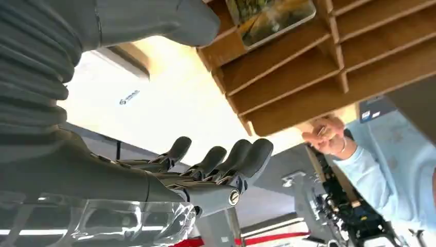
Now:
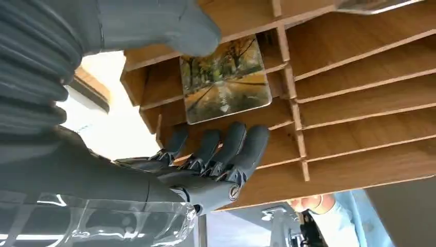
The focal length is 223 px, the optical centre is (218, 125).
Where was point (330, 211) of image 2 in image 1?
[353, 155]
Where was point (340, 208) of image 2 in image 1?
[363, 151]
